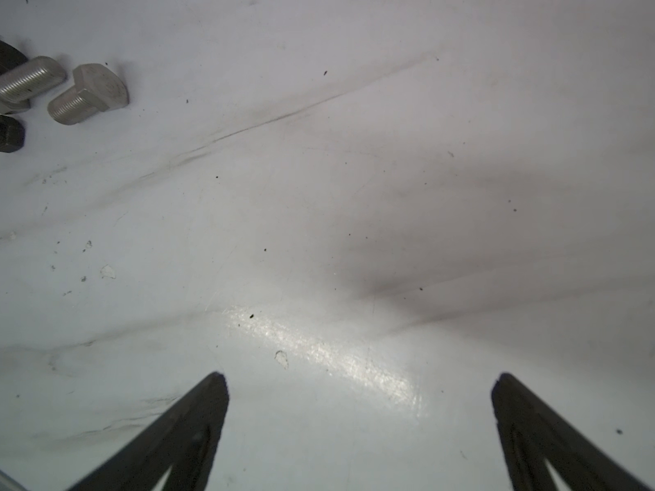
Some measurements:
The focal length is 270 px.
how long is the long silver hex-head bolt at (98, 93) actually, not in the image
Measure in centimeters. Maybe 5.1 centimeters.
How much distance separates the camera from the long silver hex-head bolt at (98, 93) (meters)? Around 0.164 meters.
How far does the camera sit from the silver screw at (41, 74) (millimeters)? 181 millimeters, roughly.
